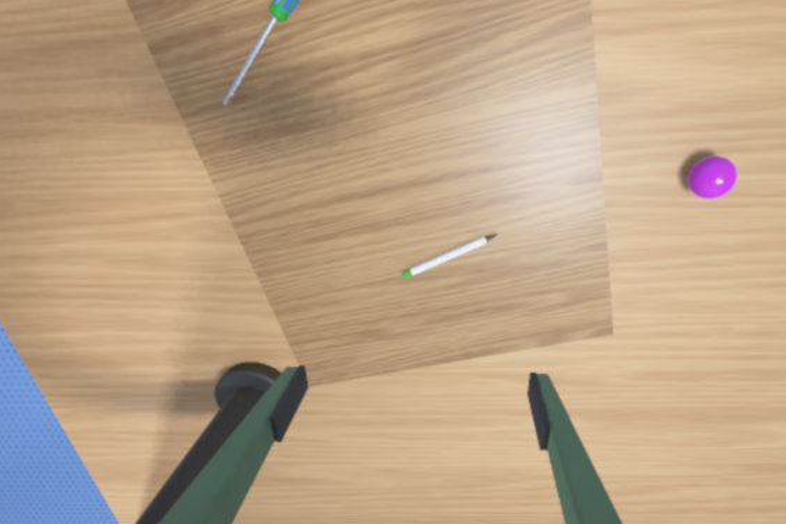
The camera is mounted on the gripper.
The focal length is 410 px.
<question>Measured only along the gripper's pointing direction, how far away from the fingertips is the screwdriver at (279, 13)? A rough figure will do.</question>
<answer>Looks like 28 cm.</answer>
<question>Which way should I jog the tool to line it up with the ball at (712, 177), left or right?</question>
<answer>Should be right.</answer>
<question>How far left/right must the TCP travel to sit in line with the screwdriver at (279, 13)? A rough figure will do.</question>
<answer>Approximately 13 cm to the left.</answer>
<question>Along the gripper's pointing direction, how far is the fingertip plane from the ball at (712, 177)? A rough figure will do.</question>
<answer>Something like 26 cm.</answer>
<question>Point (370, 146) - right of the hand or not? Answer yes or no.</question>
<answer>no</answer>
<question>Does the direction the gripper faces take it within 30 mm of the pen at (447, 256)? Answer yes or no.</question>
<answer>no</answer>
